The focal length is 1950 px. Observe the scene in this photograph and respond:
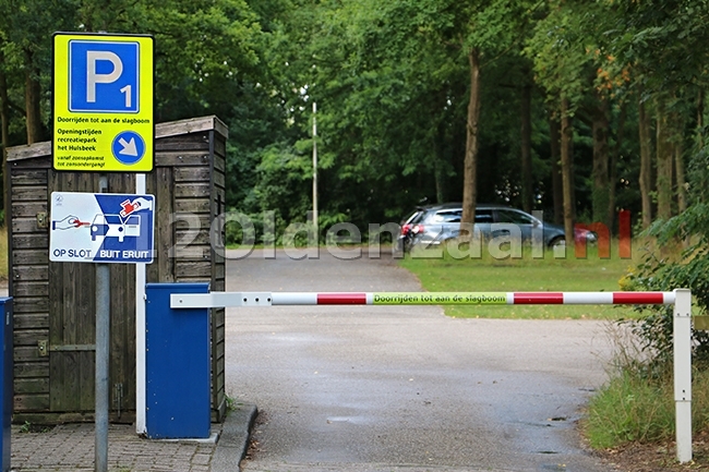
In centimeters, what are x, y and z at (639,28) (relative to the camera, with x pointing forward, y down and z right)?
(1780, -189, 261)

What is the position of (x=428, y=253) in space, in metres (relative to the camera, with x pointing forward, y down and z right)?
(56.26, 0.50, 2.13)

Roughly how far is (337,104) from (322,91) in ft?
4.94

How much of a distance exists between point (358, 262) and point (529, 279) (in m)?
12.2

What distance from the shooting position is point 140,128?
10.4 m

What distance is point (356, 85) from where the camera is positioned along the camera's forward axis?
2637 inches

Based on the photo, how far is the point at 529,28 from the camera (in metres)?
54.1

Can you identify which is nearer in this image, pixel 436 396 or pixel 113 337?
pixel 113 337

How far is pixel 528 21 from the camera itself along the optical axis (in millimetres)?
51251

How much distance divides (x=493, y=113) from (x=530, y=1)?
2574cm

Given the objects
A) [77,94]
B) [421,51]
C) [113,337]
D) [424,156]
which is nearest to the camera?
[77,94]

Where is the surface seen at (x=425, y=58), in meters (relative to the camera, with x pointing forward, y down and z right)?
(59.71, -5.45, 2.19)

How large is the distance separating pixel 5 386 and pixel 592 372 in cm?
1121

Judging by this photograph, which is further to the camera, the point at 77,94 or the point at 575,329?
the point at 575,329

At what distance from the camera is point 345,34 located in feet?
181

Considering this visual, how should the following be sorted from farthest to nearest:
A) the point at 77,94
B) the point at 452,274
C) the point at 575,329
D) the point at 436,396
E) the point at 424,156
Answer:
the point at 424,156, the point at 452,274, the point at 575,329, the point at 436,396, the point at 77,94

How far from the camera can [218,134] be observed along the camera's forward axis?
14831 millimetres

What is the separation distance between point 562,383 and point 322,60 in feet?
142

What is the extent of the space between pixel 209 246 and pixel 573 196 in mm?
49533

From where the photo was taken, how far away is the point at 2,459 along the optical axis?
10870mm

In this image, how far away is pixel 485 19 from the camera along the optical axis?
48515 mm

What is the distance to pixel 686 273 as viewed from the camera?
1613 centimetres

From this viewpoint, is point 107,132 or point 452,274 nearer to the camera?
point 107,132
